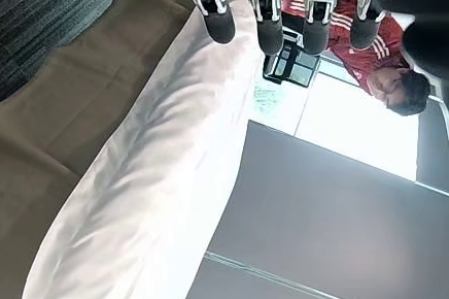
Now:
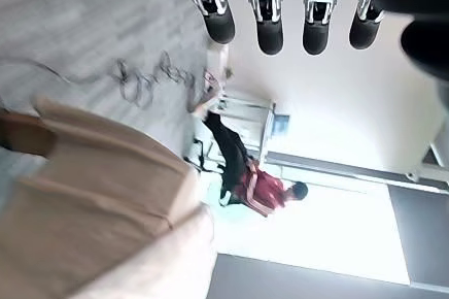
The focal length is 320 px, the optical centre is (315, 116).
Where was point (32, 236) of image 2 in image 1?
[135, 27]
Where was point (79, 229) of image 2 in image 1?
[172, 31]
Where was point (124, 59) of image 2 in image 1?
out of view
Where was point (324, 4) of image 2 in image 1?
on the gripper
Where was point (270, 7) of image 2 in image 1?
on the gripper
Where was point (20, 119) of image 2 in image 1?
out of view
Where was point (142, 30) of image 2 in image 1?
out of view
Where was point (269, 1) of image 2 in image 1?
on the gripper
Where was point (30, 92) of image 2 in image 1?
out of view
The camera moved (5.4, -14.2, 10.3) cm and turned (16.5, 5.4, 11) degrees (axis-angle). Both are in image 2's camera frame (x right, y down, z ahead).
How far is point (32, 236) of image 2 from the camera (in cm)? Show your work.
Same point in image 1: (135, 27)
Lens distortion: small
With the camera's turn undone = (135, 27) rotated by (-16.5, -5.4, -11) degrees = (92, 158)
Parallax in y = 158 − 236 = -78 px
Pixels from centre = 158 − 116 = 42 px
Depth = (focal length × move down − pixels from centre × move ahead) ÷ parallax = (320 × (-14.2) − 42 × 10.3) ÷ (-78) = (-4544 − 432.6) ÷ (-78) = -4976.6 ÷ (-78) = 63.8 cm
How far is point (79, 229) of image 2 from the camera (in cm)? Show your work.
Same point in image 1: (172, 31)
Lens distortion: small
With the camera's turn undone = (172, 31) rotated by (-16.5, -5.4, -11) degrees = (133, 155)
Parallax in y = 155 − 229 = -74 px
Pixels from centre = 155 − 116 = 39 px
Depth = (focal length × move down − pixels from centre × move ahead) ÷ parallax = (320 × (-14.2) − 39 × 10.3) ÷ (-74) = (-4544 − 401.7) ÷ (-74) = -4945.7 ÷ (-74) = 66.8 cm
